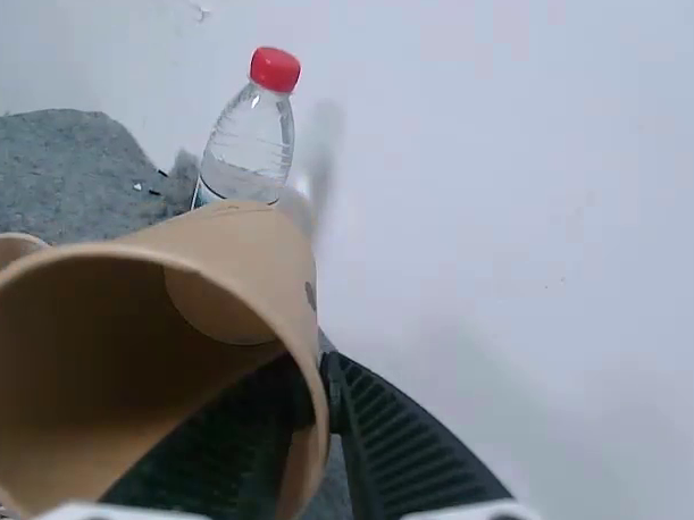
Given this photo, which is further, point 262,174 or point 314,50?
point 314,50

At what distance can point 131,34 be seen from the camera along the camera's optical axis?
19.31 inches

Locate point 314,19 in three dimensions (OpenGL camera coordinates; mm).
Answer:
(-25, 180, -385)

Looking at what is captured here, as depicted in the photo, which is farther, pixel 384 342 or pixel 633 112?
pixel 384 342

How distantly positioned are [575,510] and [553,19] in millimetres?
331

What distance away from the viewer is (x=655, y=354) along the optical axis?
313 millimetres

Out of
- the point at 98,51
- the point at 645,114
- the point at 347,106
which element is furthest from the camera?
the point at 98,51

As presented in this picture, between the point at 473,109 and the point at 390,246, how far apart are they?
0.121 metres

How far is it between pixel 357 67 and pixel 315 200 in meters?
0.112

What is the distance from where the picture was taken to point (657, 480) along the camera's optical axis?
334 millimetres

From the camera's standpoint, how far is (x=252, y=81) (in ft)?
1.013

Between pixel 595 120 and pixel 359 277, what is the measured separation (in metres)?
0.208

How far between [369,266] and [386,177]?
0.075m

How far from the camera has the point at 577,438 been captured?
1.176 feet

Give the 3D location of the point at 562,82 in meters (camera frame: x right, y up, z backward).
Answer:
(0.128, 0.105, -0.306)

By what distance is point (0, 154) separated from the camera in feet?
1.578

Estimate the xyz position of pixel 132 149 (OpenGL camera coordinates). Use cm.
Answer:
(-21.9, 11.3, -52.6)

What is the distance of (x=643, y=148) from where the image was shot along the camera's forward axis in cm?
29.3

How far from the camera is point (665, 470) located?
33.0 centimetres

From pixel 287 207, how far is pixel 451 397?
20.7 cm

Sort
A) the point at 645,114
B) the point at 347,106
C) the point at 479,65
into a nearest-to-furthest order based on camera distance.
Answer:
the point at 645,114 → the point at 479,65 → the point at 347,106

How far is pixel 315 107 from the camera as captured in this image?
1.330 ft
